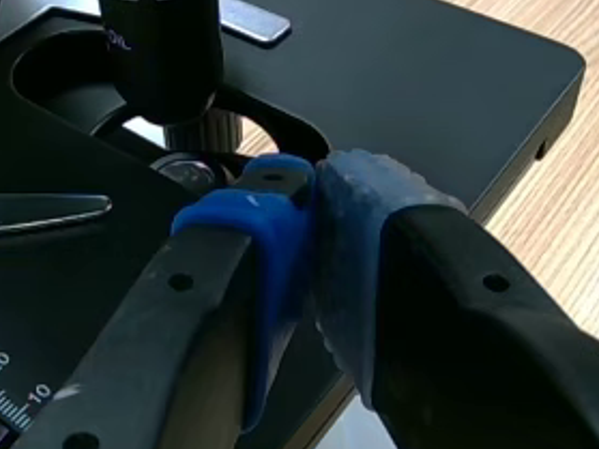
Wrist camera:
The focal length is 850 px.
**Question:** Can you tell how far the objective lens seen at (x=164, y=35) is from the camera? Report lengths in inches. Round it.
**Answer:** About 6in.

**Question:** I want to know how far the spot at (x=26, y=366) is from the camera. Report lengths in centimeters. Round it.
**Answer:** The spot at (x=26, y=366) sits about 13cm away.

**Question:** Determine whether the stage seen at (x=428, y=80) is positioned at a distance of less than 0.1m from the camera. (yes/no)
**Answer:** No.

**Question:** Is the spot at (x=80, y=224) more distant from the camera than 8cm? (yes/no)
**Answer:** Yes.

